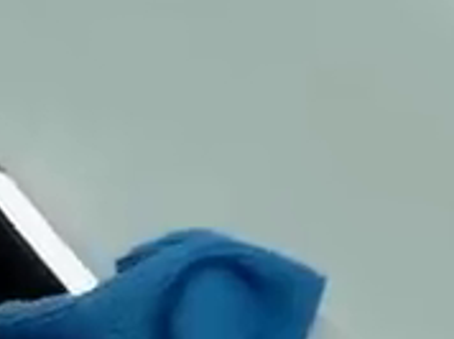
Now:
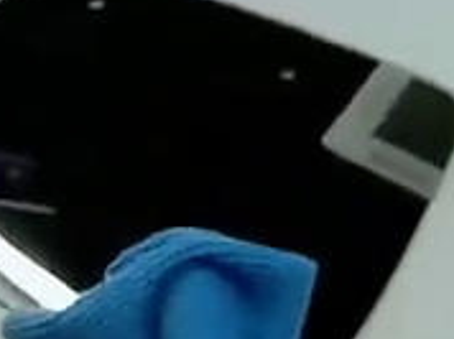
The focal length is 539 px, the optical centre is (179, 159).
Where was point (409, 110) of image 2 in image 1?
out of view
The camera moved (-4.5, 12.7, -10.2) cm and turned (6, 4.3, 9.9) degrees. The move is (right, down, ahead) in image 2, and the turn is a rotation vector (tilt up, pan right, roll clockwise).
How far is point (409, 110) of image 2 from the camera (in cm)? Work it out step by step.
In image 1: out of view, so can't triangulate
Depth: about 19.2 cm
